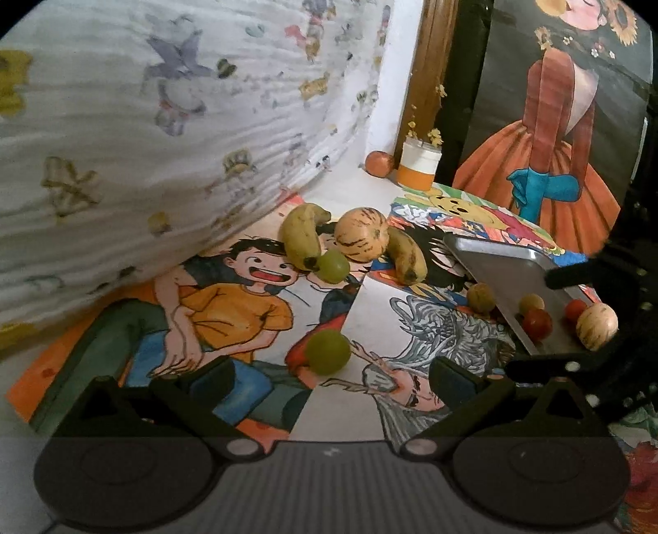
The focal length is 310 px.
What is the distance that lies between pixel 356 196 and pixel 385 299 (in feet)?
0.932

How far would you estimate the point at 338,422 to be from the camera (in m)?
0.143

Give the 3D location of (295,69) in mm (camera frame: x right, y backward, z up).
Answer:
(-31, -221, 191)

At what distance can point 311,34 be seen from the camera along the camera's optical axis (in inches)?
8.38

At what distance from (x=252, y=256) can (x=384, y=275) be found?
0.121 m

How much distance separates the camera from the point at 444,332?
224 mm

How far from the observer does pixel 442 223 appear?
444 mm

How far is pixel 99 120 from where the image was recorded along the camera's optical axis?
0.313 ft

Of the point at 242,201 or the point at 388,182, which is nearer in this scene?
the point at 242,201

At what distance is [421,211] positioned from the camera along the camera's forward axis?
464 mm

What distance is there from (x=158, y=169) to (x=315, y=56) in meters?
0.202

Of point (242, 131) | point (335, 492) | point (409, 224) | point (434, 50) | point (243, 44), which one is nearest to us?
point (335, 492)

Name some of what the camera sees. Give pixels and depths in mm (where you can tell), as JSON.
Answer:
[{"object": "reddish fruit", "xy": [379, 163], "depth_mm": 611}, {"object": "orange dress", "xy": [547, 164], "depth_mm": 690}, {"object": "green round fruit", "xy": [327, 352], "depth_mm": 166}, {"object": "patterned white cloth", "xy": [164, 123], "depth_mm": 133}, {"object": "red tomato", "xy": [536, 323], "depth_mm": 226}, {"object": "orange band", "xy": [415, 176]}]

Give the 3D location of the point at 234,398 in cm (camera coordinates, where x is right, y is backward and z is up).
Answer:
(-5.0, -14.5, -5.9)

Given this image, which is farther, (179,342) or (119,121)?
(179,342)

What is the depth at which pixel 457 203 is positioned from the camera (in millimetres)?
581

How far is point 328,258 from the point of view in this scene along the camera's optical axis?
249 mm

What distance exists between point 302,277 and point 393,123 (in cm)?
54.9
